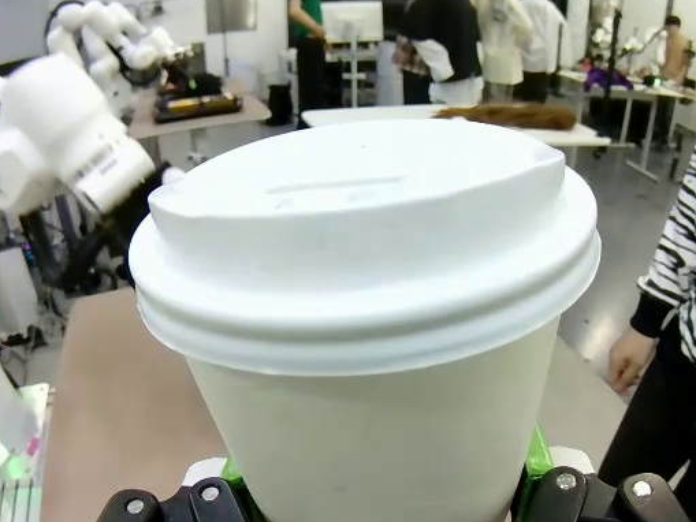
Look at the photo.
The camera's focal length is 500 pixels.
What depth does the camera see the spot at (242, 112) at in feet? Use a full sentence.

The depth of the spot at (242, 112) is 6.7 feet.

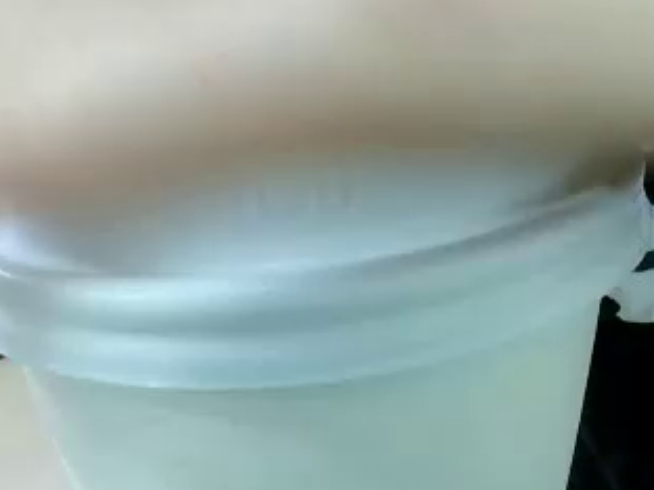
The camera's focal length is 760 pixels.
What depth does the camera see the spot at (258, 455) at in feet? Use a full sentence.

The depth of the spot at (258, 455) is 0.2 feet.

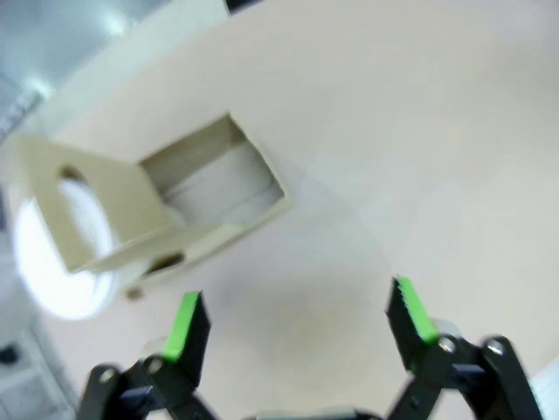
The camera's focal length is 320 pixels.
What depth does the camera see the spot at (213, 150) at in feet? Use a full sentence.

The depth of the spot at (213, 150) is 1.0 feet.

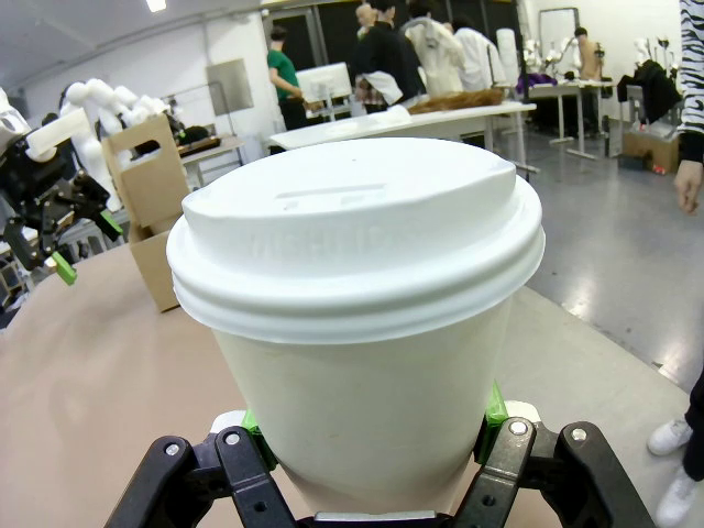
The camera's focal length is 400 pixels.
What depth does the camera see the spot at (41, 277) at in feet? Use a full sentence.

The depth of the spot at (41, 277) is 6.0 feet.

